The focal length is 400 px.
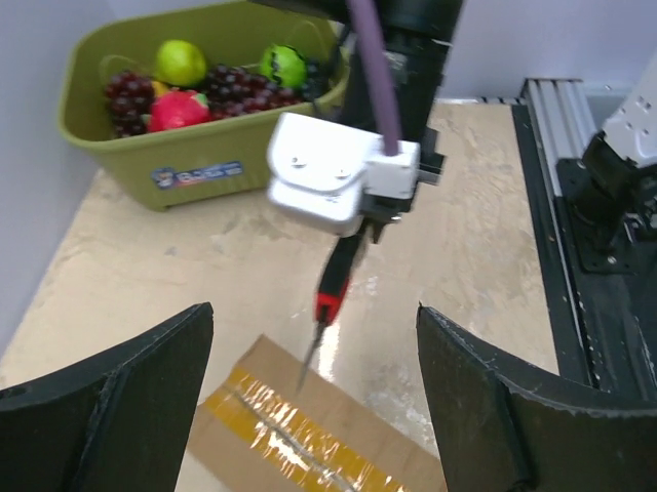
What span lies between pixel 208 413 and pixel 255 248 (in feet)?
0.929

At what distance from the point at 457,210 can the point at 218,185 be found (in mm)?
353

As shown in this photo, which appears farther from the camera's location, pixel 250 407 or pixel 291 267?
pixel 291 267

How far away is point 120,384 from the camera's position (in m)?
0.083

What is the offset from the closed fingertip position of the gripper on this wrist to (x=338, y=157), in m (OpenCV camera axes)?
(0.010, -0.064, 0.023)

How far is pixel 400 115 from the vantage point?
226mm

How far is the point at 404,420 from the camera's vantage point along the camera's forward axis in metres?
0.453

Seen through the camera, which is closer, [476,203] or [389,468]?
[389,468]

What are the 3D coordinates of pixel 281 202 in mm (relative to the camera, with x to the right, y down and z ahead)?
(-23, -20, 173)

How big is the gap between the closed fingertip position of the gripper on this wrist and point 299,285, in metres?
0.401

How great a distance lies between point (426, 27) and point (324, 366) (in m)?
0.388

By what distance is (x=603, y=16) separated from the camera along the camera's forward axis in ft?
2.040

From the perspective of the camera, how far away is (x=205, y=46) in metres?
0.652

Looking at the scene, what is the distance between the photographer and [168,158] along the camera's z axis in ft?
1.665

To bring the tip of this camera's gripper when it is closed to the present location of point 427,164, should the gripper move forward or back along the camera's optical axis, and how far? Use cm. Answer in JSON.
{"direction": "forward", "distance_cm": 7.2}

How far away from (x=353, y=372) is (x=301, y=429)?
0.167m

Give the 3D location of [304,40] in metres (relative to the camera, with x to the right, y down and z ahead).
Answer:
(-0.051, -0.347, 0.661)

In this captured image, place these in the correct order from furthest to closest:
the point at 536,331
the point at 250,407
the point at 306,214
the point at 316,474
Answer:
the point at 536,331
the point at 250,407
the point at 316,474
the point at 306,214

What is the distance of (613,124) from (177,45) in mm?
604

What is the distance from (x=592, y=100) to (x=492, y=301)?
443 millimetres

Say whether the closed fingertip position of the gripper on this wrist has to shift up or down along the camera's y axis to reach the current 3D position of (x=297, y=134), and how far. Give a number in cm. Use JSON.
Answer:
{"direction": "up", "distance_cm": 7.5}

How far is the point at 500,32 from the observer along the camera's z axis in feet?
2.142

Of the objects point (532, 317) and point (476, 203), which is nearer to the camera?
point (532, 317)

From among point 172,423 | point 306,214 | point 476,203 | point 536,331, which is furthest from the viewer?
point 476,203

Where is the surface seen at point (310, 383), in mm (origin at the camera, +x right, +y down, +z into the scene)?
(-21, 116, 345)

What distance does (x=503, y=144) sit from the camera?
659mm

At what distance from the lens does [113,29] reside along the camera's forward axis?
1.966 feet
